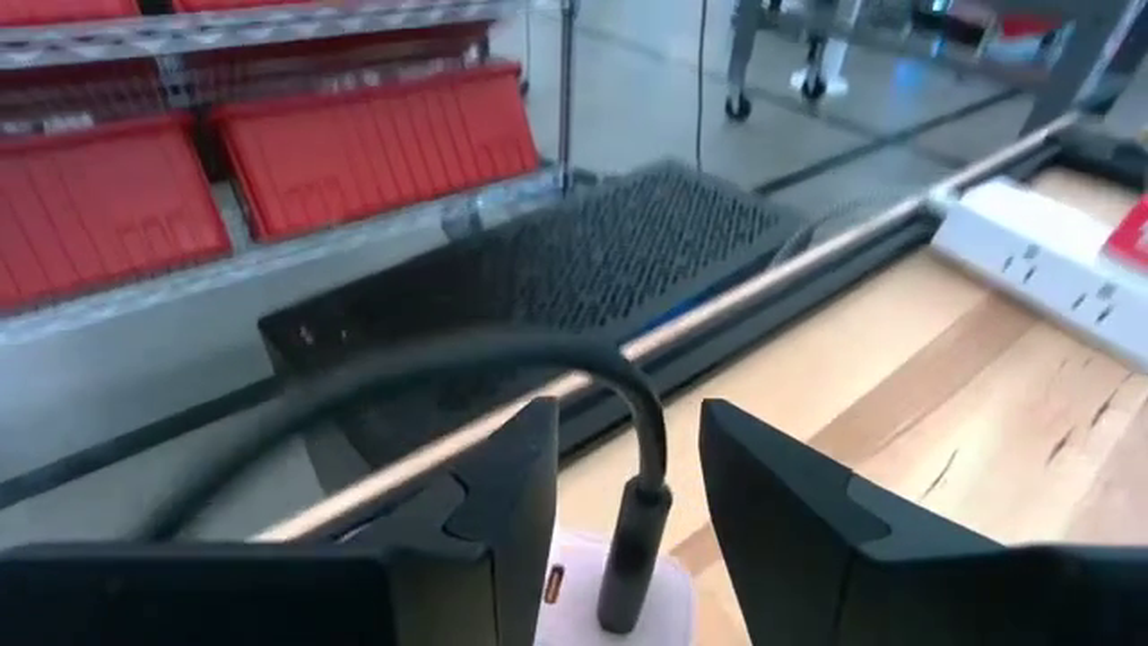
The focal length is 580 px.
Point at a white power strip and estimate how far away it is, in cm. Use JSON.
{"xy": [1017, 235], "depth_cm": 33.4}
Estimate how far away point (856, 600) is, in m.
0.058
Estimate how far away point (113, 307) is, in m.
0.853
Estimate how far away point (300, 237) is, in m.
0.976
